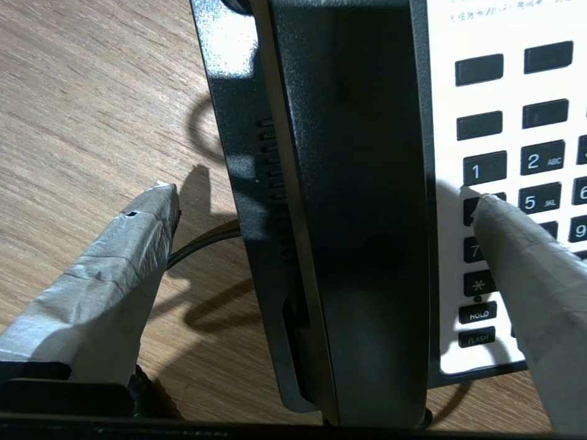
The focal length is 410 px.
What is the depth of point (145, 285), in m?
0.114
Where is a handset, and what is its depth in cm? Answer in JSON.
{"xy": [362, 178], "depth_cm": 11.3}
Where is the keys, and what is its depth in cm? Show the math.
Position in the image: (549, 159)
Edge pixels: (521, 161), (564, 153)
Size in the image = sqrt((564 - 521)^2 + (161 - 153)^2) = 44 px
Real size: about 1.5 cm
Distance = focal length * real size / size in the image = 410 * 1.5 / 44 = 14.0 cm
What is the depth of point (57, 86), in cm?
17.3
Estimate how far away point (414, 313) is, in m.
0.126
